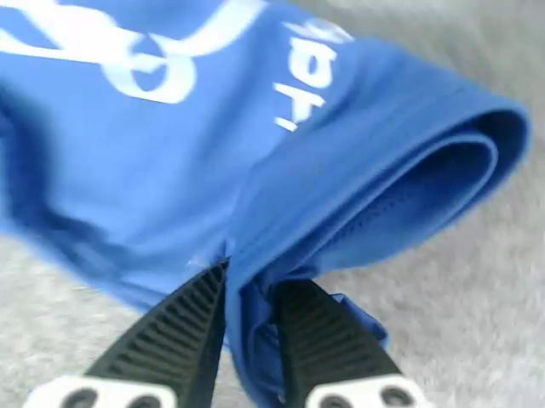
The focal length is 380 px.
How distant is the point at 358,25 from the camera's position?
0.509 ft

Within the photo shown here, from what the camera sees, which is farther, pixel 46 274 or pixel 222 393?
pixel 222 393

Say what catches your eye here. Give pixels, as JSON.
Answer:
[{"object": "blue shirt", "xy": [171, 144]}]

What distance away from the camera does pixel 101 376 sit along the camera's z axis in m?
0.078

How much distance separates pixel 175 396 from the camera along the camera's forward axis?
7.5 cm

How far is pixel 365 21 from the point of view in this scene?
0.155 m

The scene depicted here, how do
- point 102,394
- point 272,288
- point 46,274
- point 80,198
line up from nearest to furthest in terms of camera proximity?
point 102,394 < point 272,288 < point 80,198 < point 46,274

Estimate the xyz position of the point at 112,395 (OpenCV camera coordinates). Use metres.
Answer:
(-0.031, 0.036, 0.072)

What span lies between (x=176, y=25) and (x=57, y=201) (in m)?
0.094

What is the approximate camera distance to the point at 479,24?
0.509ft

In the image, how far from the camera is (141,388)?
0.074 m

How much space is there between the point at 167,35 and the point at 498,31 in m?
0.133

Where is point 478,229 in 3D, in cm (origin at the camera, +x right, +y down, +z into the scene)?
(9.9, 1.2, 19.3)

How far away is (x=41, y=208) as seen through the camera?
0.569ft

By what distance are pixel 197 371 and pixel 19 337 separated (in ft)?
0.634

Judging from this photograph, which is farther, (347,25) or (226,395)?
(226,395)

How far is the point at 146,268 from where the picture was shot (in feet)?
0.601
